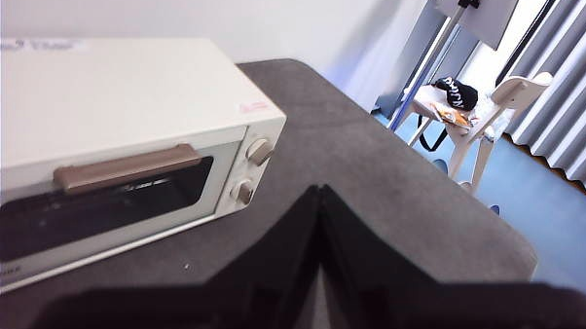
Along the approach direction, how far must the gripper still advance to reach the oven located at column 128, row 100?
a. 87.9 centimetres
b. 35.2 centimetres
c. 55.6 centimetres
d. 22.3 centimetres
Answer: b
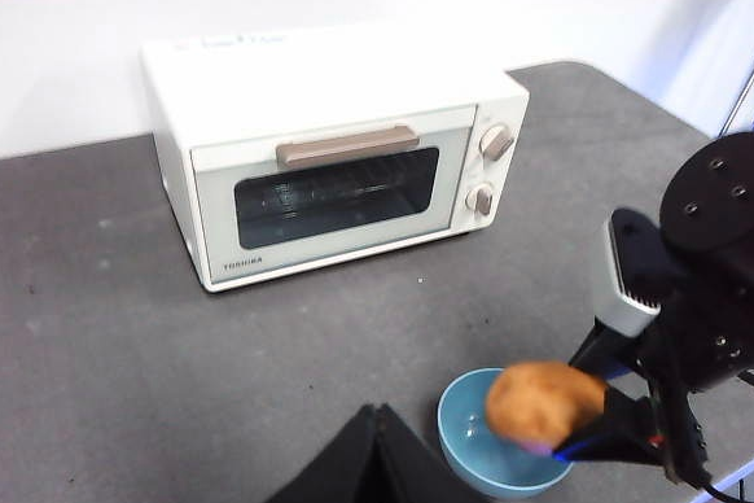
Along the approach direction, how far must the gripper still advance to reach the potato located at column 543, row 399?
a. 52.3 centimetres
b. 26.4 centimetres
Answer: b
